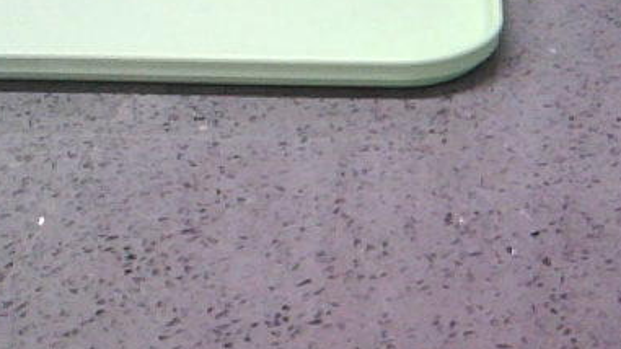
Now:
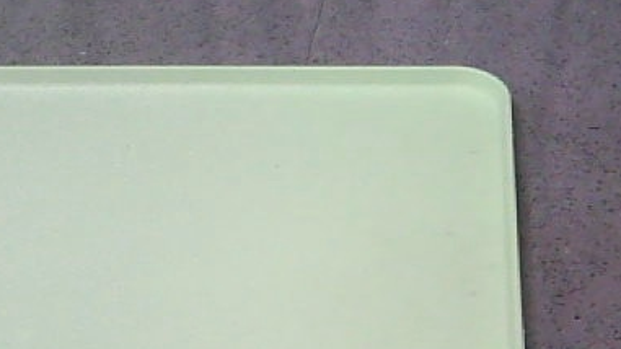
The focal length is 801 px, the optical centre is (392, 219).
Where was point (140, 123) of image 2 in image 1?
out of view
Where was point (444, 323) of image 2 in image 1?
[415, 5]
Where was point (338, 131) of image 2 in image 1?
out of view
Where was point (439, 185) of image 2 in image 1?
out of view
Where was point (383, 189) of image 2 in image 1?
out of view
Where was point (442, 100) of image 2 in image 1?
out of view
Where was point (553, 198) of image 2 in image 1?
out of view
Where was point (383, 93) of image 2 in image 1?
out of view
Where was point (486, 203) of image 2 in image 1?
out of view
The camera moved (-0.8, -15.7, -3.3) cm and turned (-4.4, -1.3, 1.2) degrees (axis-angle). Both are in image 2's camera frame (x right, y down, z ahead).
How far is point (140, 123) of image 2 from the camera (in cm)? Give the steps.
Match in image 1: out of view, so can't triangulate
Depth ≈ 47.0 cm
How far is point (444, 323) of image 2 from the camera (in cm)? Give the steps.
Match in image 1: (415, 5)
Lens distortion: small
Without the rotation = (415, 5) rotated by (4.4, 1.3, -1.2) degrees = (429, -63)
Disparity in y = -63 - 323 = -386 px
Pixels from centre = -63 - 219 = -282 px
Depth = (focal length * move down - pixels from centre * move ahead) / disparity = (801 * (-15.7) - (-282) * (-3.3)) / (-386) = (-12575.7 - 930.6) / (-386) = -13506.3 / (-386) = 35.0 cm
